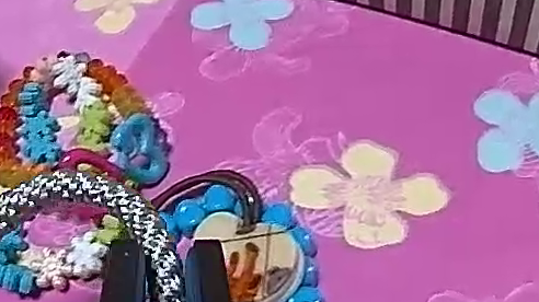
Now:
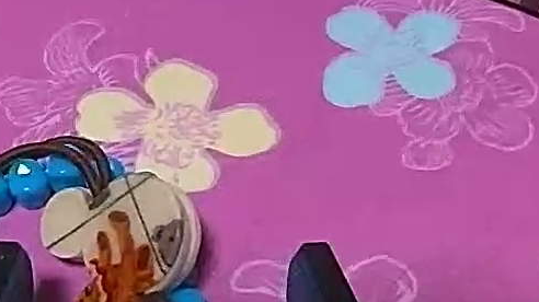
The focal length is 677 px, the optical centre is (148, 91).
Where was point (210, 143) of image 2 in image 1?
[398, 206]
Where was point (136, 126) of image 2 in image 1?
[339, 195]
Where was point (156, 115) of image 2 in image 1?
[353, 185]
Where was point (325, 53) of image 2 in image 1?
[476, 129]
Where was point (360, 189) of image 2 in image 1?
[512, 235]
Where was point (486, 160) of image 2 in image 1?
out of view
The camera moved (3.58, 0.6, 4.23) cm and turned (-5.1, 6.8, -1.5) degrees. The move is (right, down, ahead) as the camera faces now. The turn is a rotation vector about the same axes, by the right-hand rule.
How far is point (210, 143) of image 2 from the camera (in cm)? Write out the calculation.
Same point in image 1: (398, 206)
Lens distortion: too large to triangulate
Estimated depth: about 15.6 cm
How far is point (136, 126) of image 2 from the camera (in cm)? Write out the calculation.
Same point in image 1: (339, 195)
Lens distortion: too large to triangulate
Estimated depth: about 16.1 cm
